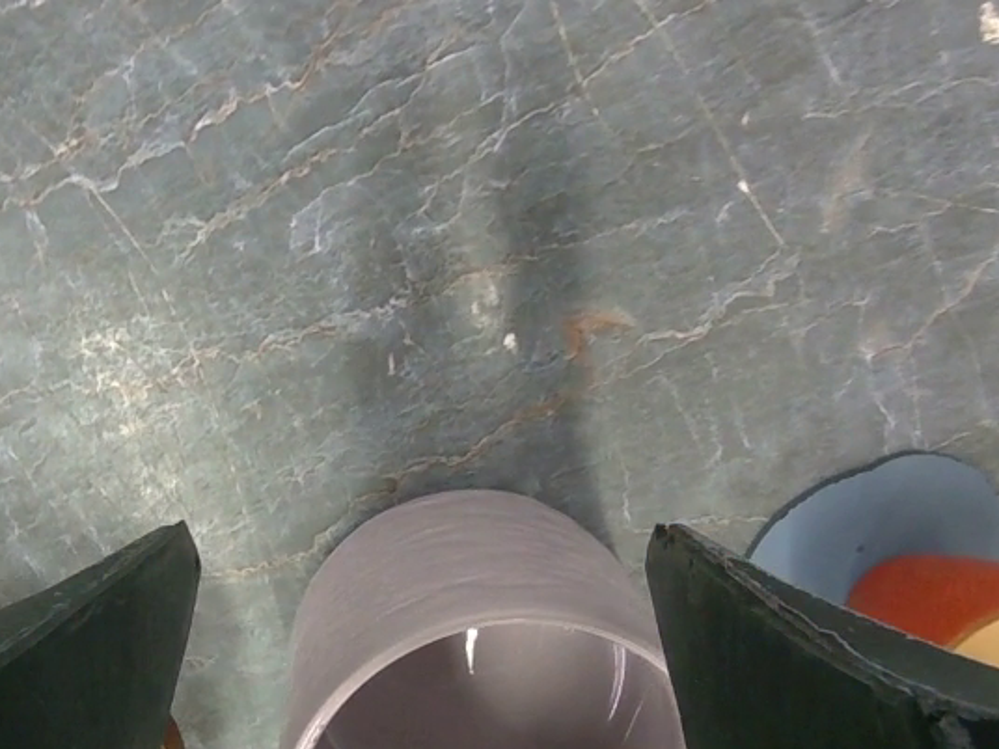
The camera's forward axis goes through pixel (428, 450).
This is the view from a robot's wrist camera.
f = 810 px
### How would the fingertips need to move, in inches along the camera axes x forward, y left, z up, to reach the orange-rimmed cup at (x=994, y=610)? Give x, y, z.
[1.5, -5.3, -0.8]

